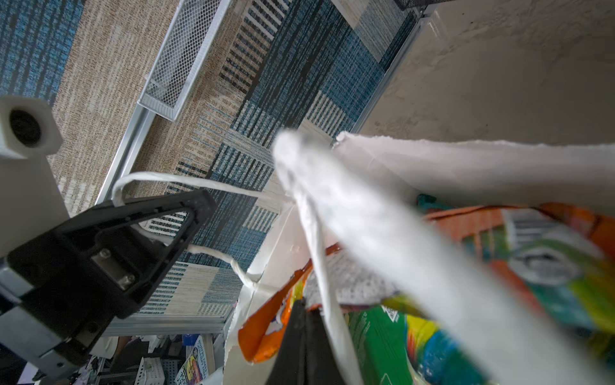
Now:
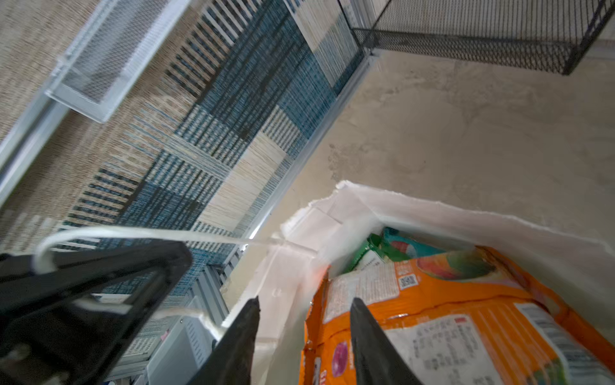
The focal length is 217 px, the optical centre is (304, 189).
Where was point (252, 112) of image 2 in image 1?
[295, 100]
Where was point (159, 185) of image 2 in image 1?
[222, 173]
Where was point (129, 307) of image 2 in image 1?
[172, 240]
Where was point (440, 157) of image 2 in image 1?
[508, 116]
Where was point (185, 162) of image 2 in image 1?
[241, 152]
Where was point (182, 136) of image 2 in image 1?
[236, 129]
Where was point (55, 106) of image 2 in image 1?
[147, 114]
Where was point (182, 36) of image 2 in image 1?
[230, 41]
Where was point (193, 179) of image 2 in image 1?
[248, 168]
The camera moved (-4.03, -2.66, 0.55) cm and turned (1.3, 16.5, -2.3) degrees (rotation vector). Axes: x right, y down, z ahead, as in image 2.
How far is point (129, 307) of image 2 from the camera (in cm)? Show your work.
Same point in image 1: (172, 240)
Lens distortion: small, but non-square pixels can throw off triangulation
Depth: about 11.4 cm
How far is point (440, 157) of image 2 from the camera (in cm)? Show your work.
Same point in image 1: (508, 116)
Lens distortion: small
With the camera's turn undone = (508, 116) rotated by (-1.3, -16.5, 2.3) degrees = (414, 140)
Disparity in x = 414 - 440 = -26 px
Pixels from centre = 414 - 304 = 110 px
Depth = (focal length * move right - pixels from centre * move ahead) / disparity = (217 * (-4.03) - 110 * 0.55) / (-26) = (-874.51 - 60.5) / (-26) = -935.01 / (-26) = 36.0 cm
